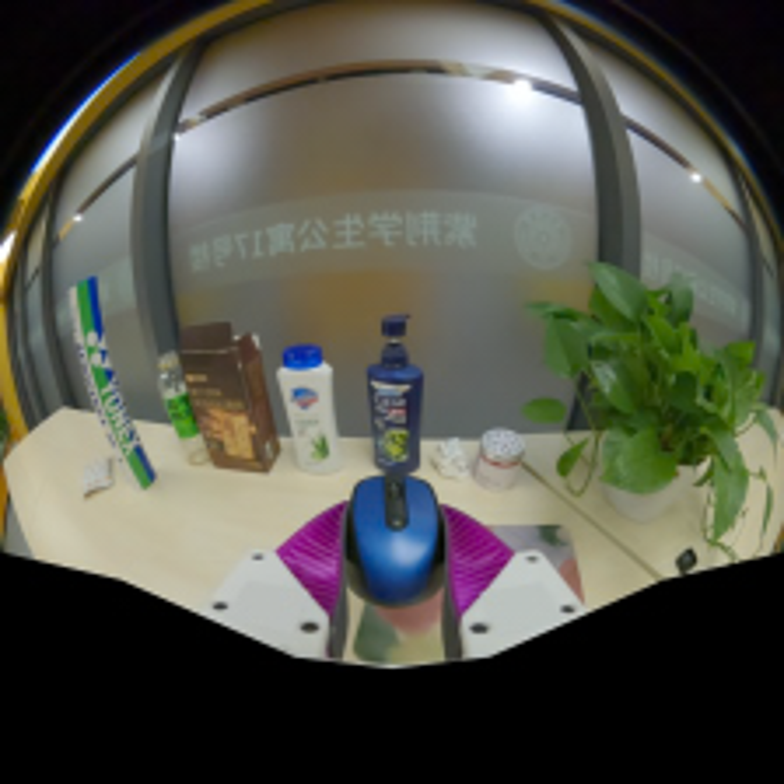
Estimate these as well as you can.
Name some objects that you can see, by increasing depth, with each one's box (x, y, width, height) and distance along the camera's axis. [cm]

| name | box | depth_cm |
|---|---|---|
| brown cardboard box | [178, 322, 102, 150] | 39.5 |
| dark blue pump bottle | [368, 315, 56, 161] | 40.2 |
| white bottle | [276, 343, 67, 129] | 40.2 |
| white cylindrical container | [472, 430, 53, 60] | 40.6 |
| clear green plastic bottle | [158, 350, 52, 116] | 41.0 |
| crumpled white paper | [430, 438, 39, 42] | 46.8 |

